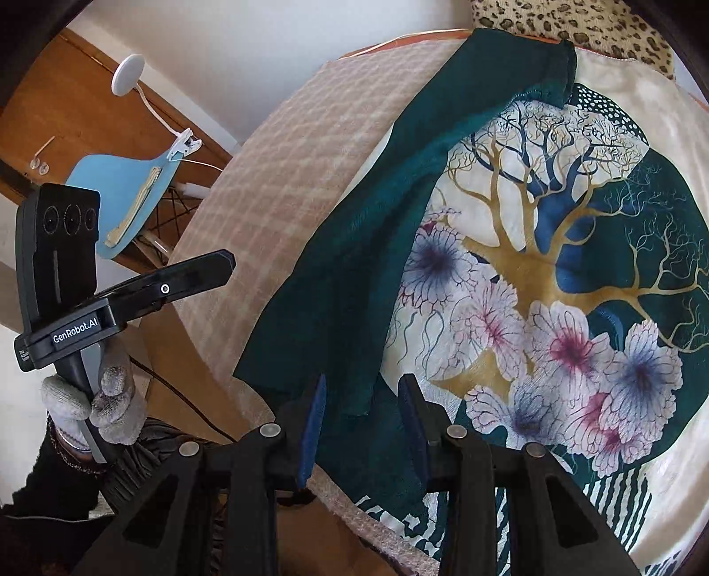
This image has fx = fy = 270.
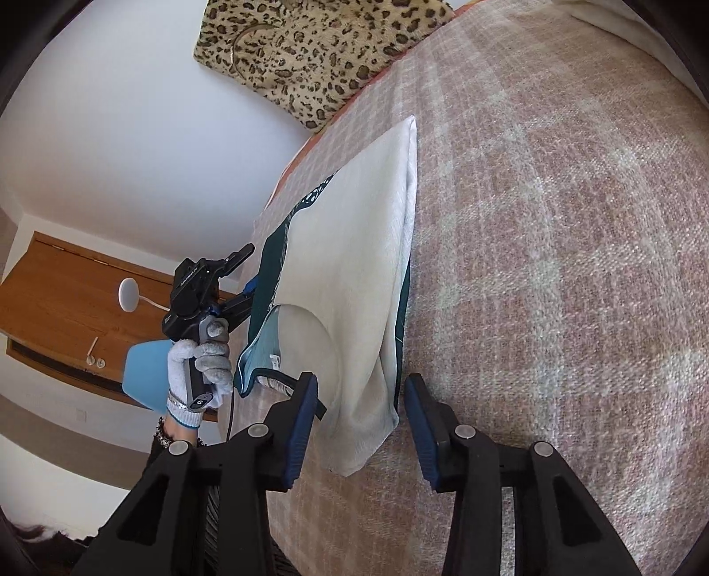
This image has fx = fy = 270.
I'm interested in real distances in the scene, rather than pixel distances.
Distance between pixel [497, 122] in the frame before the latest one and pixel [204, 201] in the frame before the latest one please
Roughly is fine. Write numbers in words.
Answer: Forty-three centimetres
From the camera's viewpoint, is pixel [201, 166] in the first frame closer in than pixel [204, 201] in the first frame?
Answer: No
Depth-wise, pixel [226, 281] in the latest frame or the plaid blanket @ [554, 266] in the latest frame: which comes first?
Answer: The plaid blanket @ [554, 266] in the latest frame
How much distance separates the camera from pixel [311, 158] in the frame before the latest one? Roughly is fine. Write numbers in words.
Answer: Twenty-five centimetres
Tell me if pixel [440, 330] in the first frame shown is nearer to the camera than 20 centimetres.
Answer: Yes
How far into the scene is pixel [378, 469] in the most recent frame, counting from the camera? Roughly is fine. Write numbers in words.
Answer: Twelve centimetres
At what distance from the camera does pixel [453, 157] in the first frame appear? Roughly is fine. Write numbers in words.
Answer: Sixteen centimetres
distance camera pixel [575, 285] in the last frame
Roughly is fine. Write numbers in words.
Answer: Seven centimetres
